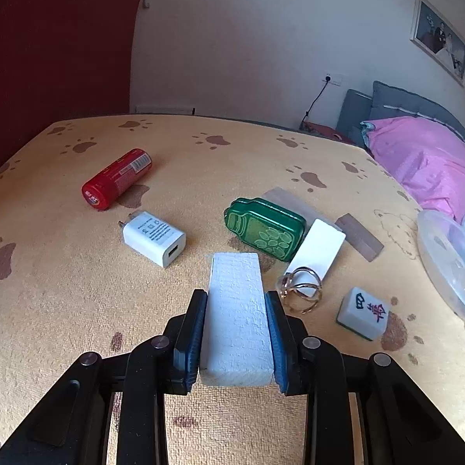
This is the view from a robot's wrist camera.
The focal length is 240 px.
Considering only the white foam block at (236, 350) and the white charger at (156, 239), is the white foam block at (236, 350) in the foreground or the background?
=> the foreground
If a level laser beam moves downward across the image from its top, which of the white charger at (156, 239) or the white foam block at (236, 350) does it cross first?
=> the white charger
A horizontal line sweeps down the photo from the top edge. Which of the red canister at (100, 190) or the white foam block at (236, 350) does it touch first?
=> the red canister
Suppose the image is cut down the middle and the two halves trade places. Would the red canister at (100, 190) then sit in the left-hand half?
=> no
If a sideways scanning beam hits the red canister at (100, 190) after the white foam block at (236, 350), is it travelling toward the left or right?
=> left
